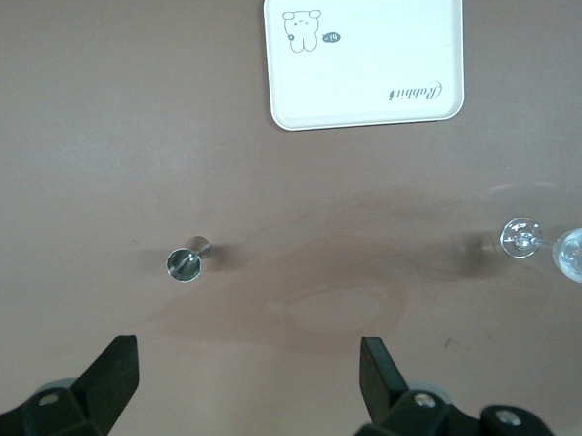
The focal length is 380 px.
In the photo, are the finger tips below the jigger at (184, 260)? yes
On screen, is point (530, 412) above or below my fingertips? below
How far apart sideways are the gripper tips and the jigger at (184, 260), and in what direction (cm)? 11.3 to the left
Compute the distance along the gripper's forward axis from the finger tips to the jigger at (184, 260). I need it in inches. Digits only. 14.1
